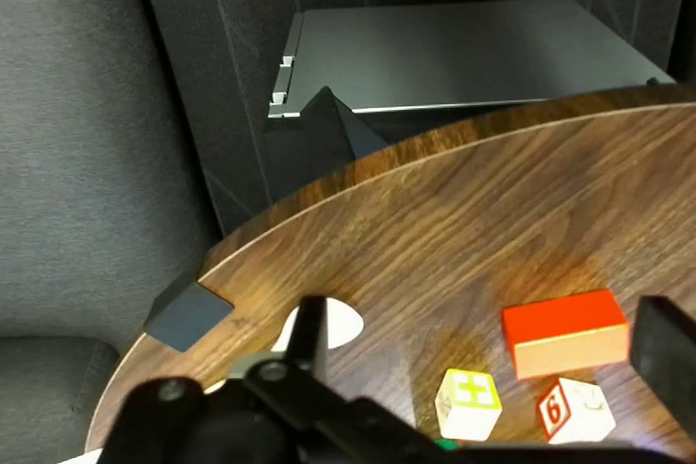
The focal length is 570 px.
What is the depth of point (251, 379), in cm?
11.3
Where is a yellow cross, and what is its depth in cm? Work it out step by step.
Pixel: (467, 404)
Endpoints: (434, 402), (502, 408)
Span in the image = sqrt((502 - 434)**2 + (408 - 402)**2) = 68 px
Physical span ~ 4.2 cm
Distance from the camera = focal length * physical span / span in the image = 570 * 4.2 / 68 = 35.2 cm
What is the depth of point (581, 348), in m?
0.303
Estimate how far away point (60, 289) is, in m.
1.128
